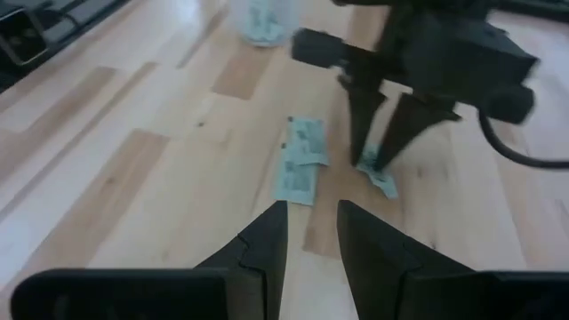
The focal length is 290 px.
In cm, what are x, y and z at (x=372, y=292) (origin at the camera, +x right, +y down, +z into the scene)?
(2.3, 3.4, 7.4)

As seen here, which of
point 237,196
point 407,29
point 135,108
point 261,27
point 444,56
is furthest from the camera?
point 261,27

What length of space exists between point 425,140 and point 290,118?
0.143m

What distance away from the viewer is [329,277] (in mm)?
203

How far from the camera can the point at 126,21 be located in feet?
1.261

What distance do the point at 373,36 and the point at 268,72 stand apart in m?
0.190

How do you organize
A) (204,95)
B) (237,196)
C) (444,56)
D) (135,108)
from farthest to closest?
1. (204,95)
2. (135,108)
3. (237,196)
4. (444,56)

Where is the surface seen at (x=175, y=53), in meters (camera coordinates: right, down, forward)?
(-0.134, -0.132, 0.350)

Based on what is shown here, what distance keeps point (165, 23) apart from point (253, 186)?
29.0cm

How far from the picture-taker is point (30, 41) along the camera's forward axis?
0.295 metres

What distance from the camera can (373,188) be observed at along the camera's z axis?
0.837ft

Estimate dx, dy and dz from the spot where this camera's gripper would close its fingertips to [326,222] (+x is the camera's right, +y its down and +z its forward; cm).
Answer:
(2.2, 3.0, 12.1)

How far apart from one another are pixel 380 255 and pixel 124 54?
1.234 ft

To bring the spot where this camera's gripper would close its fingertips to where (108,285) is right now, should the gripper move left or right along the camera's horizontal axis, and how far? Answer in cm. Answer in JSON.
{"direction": "left", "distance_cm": 3.3}

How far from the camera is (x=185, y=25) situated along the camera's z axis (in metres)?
0.393

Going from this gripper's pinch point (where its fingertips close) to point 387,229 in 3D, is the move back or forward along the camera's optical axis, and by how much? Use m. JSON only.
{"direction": "back", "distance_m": 0.030}

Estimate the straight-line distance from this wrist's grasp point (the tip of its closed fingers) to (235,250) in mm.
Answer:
48

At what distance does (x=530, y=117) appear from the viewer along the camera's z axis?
34.4 centimetres

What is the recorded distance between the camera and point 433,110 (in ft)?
0.721

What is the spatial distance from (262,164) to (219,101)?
3.68 inches

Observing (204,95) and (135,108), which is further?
(204,95)

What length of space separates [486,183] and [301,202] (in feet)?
0.596

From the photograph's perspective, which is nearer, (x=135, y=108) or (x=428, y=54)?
(x=428, y=54)

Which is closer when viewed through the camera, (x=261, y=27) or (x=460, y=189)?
(x=460, y=189)

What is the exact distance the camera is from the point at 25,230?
203mm

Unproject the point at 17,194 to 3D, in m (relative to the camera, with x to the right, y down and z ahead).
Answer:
(-0.205, 0.025, 0.219)

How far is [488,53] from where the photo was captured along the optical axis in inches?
6.04
